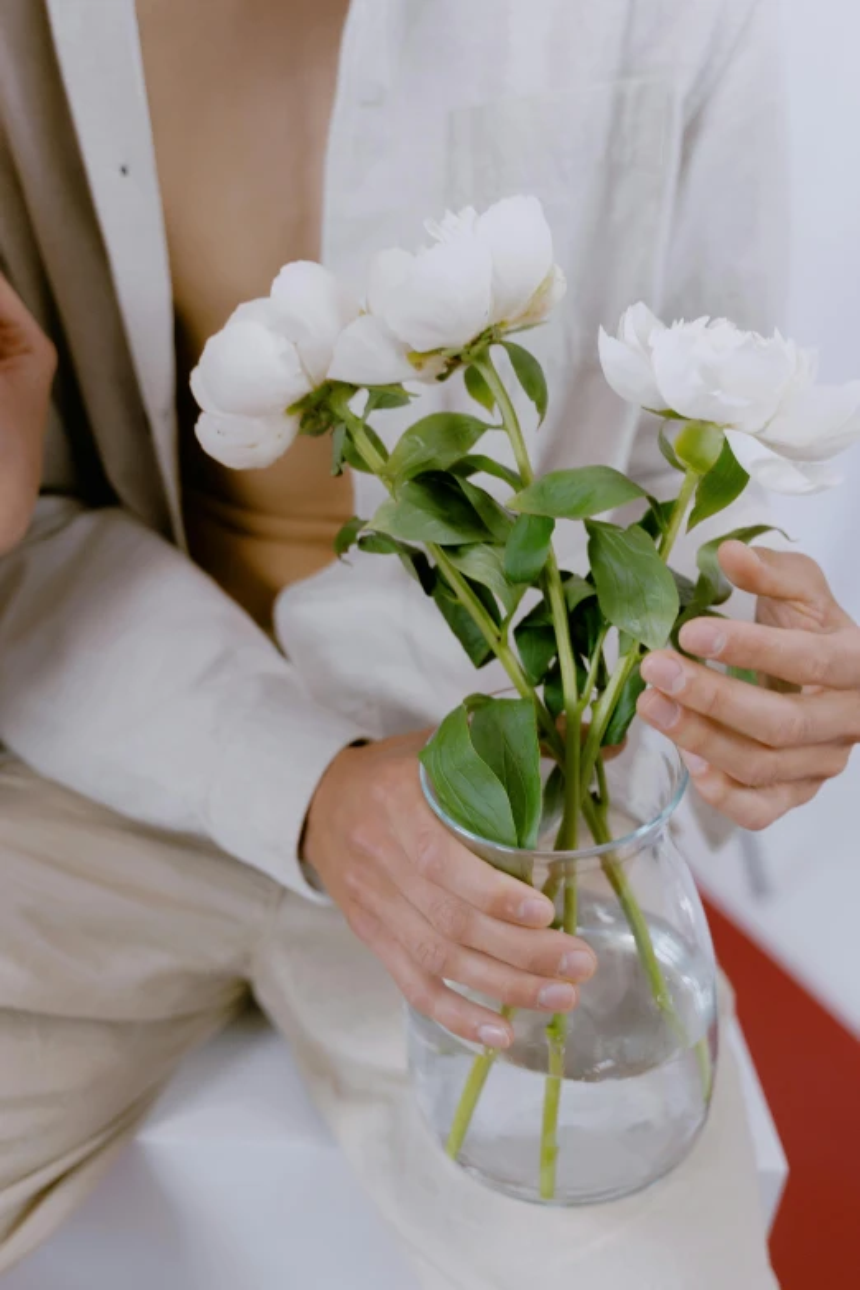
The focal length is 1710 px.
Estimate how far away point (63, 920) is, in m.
0.924
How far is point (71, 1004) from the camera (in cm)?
90.8
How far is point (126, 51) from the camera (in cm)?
92.8
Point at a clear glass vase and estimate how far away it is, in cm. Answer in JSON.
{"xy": [616, 1023], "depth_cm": 75.6}
